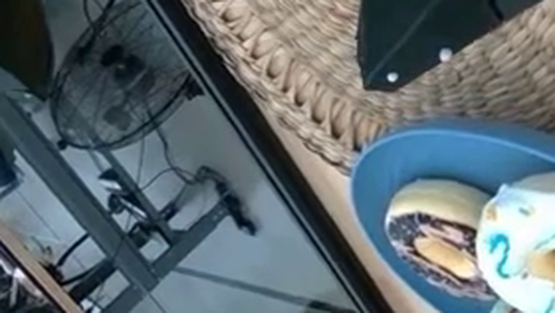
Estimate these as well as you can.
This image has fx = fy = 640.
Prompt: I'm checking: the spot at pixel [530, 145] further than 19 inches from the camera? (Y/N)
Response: N

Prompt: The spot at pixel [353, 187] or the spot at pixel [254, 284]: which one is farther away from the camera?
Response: the spot at pixel [254, 284]

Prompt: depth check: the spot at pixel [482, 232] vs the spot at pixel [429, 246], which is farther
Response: the spot at pixel [429, 246]

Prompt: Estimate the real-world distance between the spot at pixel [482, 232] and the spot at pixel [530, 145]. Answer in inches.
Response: roughly 2.4 inches

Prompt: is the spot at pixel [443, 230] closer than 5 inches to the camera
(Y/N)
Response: N

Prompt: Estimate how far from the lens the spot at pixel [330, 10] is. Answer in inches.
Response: roughly 13.7 inches

